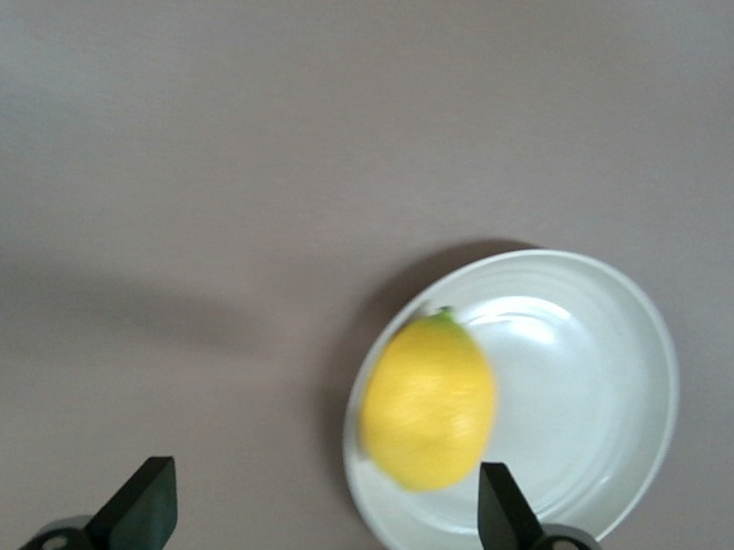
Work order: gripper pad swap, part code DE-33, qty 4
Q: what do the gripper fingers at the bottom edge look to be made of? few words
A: dark plastic or metal
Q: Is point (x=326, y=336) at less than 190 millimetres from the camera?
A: Nope
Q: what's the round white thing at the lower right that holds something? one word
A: bowl
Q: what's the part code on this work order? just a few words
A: DE-33
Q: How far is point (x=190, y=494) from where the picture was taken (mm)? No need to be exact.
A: 265 millimetres
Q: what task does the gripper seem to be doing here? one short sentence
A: It seems to be picking up a lemon from a dish or placing it there.
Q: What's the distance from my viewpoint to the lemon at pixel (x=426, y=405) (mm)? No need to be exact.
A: 229 millimetres
